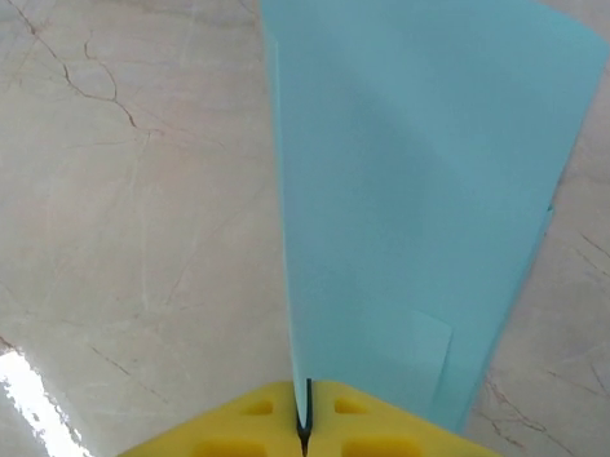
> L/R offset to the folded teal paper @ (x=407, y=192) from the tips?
right: 2.7 centimetres
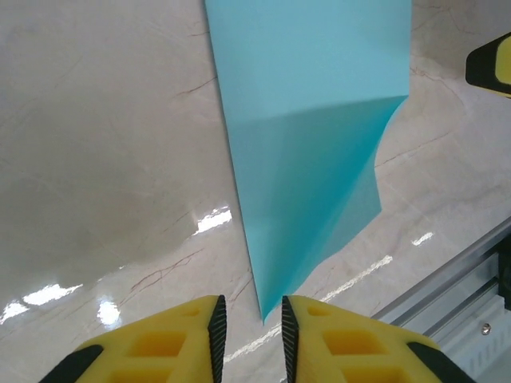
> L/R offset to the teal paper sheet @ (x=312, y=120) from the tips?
right: 2.8 centimetres
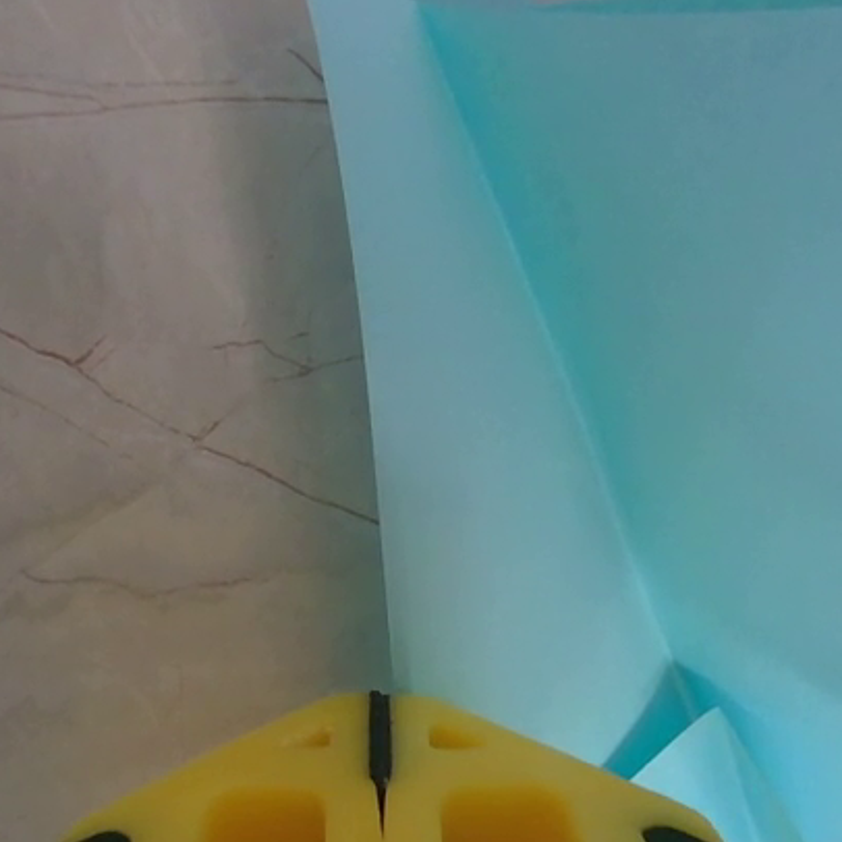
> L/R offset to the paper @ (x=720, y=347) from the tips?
right: 3.7 centimetres
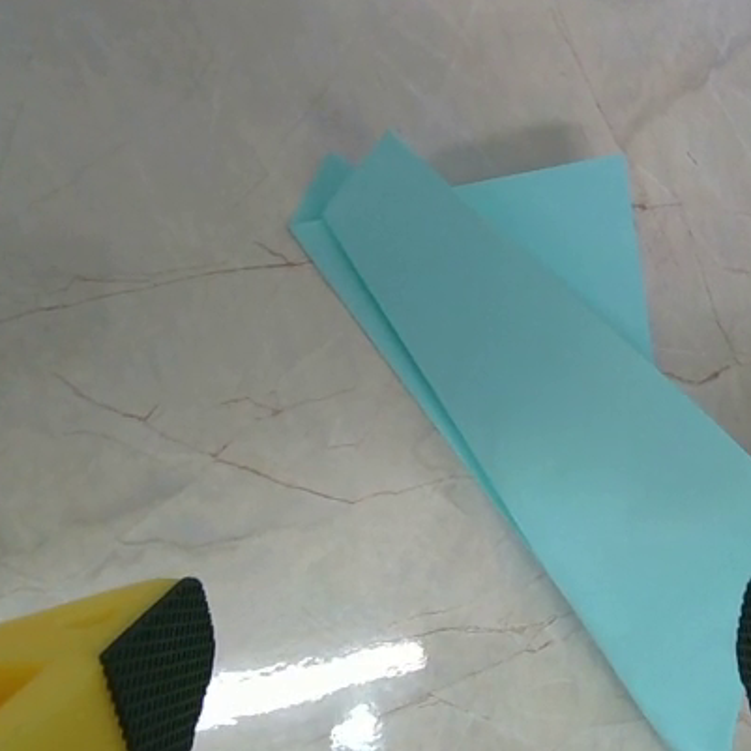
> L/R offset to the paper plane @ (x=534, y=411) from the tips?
right: 1.5 centimetres
